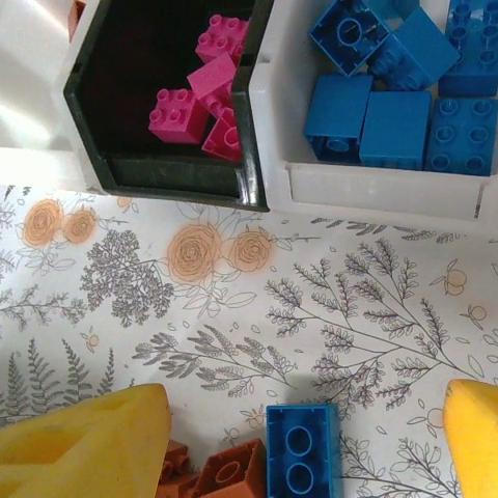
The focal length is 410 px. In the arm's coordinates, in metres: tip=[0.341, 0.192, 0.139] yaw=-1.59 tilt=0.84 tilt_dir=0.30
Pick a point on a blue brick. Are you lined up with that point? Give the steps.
Blue brick: pixel (302, 448)
Going straight down, the gripper lands at: (385, 397)
Error right in the picture ≈ -0.038 m
Error up in the picture ≈ -0.023 m
Picture right, in the arm's axes = (cos(yaw), sin(yaw)) = (cos(-1.59), sin(-1.59)) = (-0.019, -1.000)
Picture up, in the arm's axes = (-sin(yaw), cos(yaw)) = (1.000, -0.019)
Move = error right · picture right + error up · picture up = -0.038 · (-0.019, -1.000) + (-0.023) · (1.000, -0.019) = (-0.022, 0.038) m
New position = tip + move = (0.341, 0.192) + (-0.022, 0.038) = (0.319, 0.230) m
Distance to move = √((-0.022)² + 0.038²) = 0.044 m
Lined up (within 0.02 m)? 0.044 ≥ 0.02, so no
